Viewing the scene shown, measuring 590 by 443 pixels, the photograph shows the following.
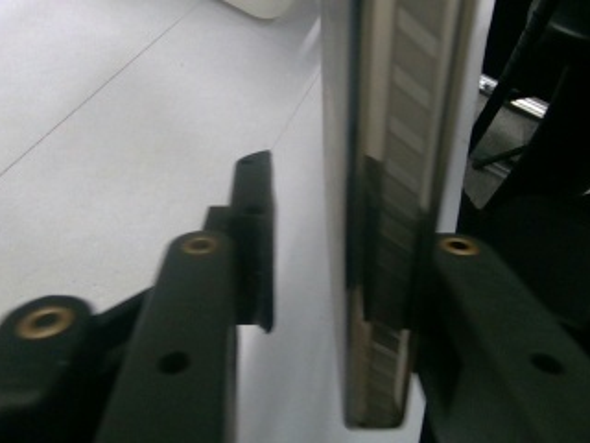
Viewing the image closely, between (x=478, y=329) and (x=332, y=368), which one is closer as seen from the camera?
(x=478, y=329)

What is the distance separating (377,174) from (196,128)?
158mm

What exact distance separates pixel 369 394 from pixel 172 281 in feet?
0.169

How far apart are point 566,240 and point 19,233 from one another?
0.294 m

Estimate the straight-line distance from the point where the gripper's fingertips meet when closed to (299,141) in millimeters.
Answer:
120

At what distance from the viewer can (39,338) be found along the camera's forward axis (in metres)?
0.059

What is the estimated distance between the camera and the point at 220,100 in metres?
0.220

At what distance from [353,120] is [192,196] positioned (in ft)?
0.433

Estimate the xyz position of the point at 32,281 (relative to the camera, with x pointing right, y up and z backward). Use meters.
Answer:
(-0.099, -0.023, -0.146)

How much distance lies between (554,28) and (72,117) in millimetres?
311

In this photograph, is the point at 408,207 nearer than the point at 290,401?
Yes

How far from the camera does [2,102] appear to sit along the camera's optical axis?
0.594 feet

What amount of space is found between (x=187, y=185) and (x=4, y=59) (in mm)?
115

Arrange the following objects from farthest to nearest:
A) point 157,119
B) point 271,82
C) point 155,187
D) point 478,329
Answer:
point 271,82 → point 157,119 → point 155,187 → point 478,329

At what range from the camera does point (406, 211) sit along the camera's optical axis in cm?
6.9

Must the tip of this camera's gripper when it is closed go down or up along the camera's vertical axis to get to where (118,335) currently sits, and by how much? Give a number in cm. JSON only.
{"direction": "down", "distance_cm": 2.5}

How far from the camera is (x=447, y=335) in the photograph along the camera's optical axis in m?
0.073

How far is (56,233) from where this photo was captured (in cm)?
15.8

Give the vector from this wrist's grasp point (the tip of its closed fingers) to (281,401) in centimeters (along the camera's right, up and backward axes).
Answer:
(-0.6, -7.3, -4.3)

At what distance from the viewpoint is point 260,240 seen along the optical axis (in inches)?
3.50

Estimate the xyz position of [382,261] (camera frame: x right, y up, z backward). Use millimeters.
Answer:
(16, -7, -74)

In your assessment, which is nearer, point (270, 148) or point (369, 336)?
point (369, 336)

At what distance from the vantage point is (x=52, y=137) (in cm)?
17.9

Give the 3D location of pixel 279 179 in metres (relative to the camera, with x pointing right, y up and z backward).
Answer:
(-0.008, 0.021, -0.203)

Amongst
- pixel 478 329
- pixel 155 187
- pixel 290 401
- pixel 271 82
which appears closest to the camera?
pixel 478 329

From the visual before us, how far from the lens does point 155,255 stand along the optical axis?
16.4 centimetres

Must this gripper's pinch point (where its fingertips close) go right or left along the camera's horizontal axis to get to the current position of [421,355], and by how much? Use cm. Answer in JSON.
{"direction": "right", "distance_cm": 2.6}
